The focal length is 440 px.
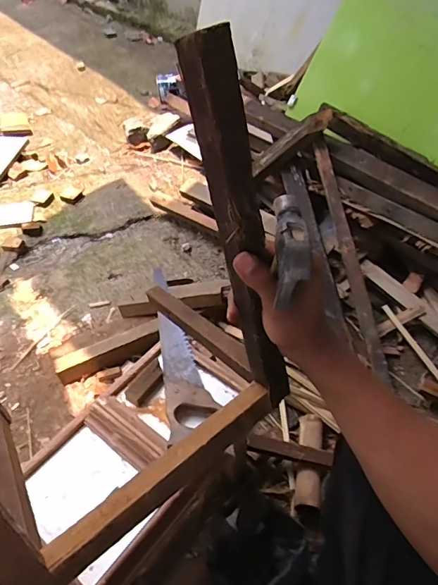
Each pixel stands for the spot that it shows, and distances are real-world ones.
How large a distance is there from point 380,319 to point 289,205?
2.828ft

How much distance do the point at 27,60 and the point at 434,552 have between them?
269.3 cm

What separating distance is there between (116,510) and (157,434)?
27.7 centimetres

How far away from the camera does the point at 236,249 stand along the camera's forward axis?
1.146 ft

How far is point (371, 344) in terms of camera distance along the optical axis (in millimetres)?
1035

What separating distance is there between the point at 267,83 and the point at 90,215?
0.884 metres

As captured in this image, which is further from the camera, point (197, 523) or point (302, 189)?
point (302, 189)

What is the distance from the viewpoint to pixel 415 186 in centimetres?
113.1

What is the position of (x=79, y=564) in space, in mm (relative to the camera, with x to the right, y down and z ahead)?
(-114, 223, 358)

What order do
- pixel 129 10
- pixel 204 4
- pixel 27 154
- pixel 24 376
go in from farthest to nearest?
pixel 129 10
pixel 204 4
pixel 27 154
pixel 24 376

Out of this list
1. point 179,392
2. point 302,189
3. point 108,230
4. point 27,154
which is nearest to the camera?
point 179,392

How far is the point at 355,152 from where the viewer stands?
1.180 meters

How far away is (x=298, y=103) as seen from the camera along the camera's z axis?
4.945 ft

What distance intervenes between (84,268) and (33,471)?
759mm

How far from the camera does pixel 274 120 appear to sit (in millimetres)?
1220

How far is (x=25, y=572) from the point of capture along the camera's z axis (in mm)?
329

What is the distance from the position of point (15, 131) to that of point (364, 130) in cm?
142.0

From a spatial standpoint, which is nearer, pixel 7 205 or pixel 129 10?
pixel 7 205

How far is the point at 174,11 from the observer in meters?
2.223

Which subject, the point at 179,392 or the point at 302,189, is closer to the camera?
the point at 179,392

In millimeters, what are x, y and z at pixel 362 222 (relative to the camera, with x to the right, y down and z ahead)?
(367, -179, 1120)

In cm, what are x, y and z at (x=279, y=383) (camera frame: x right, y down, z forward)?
(6.2, 9.3, 44.8)

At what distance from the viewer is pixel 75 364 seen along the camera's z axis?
102.5cm
